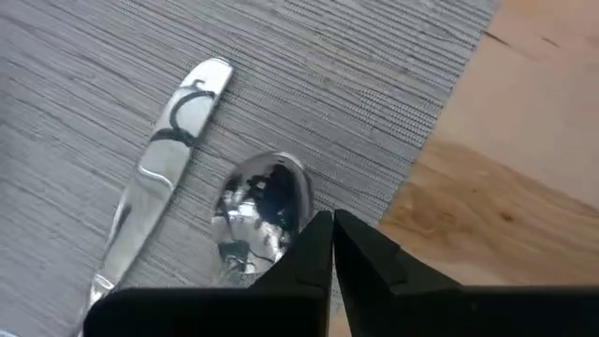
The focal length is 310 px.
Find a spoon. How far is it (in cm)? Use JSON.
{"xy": [263, 207], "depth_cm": 12.1}
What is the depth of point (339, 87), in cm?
11.7
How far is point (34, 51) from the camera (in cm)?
14.0
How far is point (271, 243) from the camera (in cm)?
12.2
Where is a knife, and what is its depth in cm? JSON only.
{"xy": [182, 122], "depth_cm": 13.1}
